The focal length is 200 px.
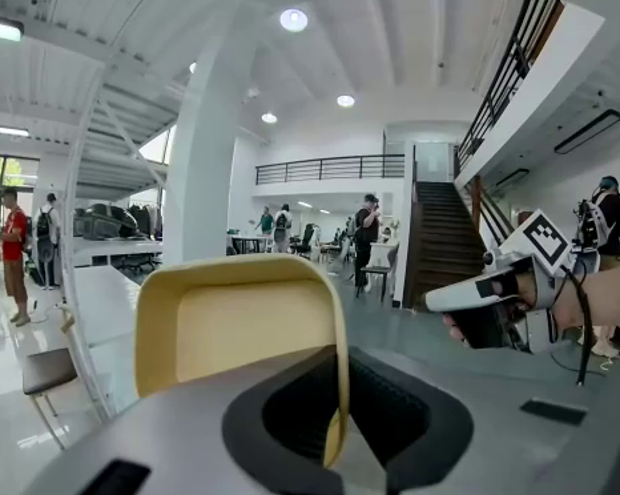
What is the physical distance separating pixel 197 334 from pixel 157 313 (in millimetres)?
43

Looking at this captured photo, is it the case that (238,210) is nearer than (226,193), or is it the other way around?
(226,193)

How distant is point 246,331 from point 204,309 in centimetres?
4.5

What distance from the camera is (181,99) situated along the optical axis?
908mm

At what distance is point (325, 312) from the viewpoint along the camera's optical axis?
5.10 inches

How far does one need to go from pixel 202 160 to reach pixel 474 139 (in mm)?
5294

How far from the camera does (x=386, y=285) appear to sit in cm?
270.9

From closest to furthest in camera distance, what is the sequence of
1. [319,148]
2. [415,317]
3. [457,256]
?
[415,317], [457,256], [319,148]

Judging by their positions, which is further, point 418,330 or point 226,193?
point 418,330

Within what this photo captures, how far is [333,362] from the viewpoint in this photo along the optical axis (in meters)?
0.095

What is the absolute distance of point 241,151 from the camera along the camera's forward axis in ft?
21.950

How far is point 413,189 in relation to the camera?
2.157 m

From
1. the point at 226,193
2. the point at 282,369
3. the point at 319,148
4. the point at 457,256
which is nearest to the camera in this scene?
the point at 282,369

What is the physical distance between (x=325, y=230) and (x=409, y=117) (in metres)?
4.504

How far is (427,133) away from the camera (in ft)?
16.306

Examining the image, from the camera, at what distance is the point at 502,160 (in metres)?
2.395

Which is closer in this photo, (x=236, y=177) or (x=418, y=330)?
(x=418, y=330)

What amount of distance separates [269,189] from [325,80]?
4214 millimetres

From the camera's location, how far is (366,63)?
4.568m

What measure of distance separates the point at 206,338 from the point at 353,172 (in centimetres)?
643.3

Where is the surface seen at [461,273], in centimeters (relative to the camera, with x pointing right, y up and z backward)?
(222.8, -39.3, -247.8)

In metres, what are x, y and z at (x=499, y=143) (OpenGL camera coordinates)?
(2.831, 1.644, -2.065)

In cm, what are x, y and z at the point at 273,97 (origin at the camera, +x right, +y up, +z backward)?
(-144.4, 530.9, -627.2)
